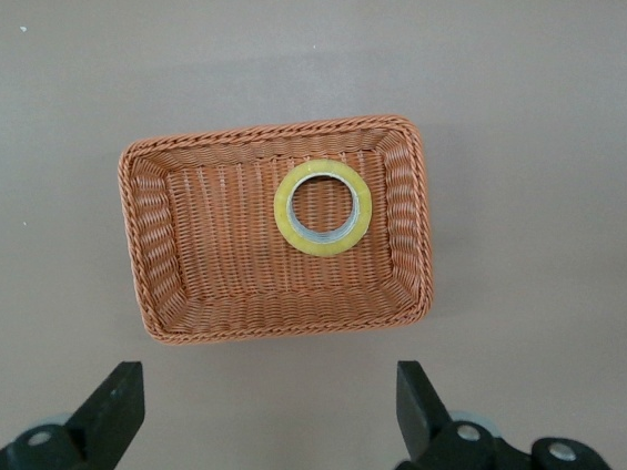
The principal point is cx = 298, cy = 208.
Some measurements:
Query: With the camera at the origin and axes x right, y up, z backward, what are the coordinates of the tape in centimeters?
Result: (1.9, -4.0, -49.3)
